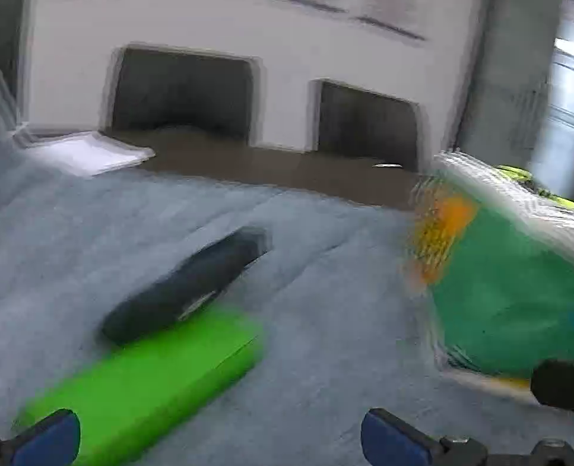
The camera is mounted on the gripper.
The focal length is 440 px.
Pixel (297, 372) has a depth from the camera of 0.299 metres.
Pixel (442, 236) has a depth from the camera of 0.392 metres.
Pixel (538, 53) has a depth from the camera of 2.640 metres.
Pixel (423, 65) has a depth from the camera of 3.089 metres.
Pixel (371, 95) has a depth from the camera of 1.641 metres.
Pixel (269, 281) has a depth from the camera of 0.412 metres.
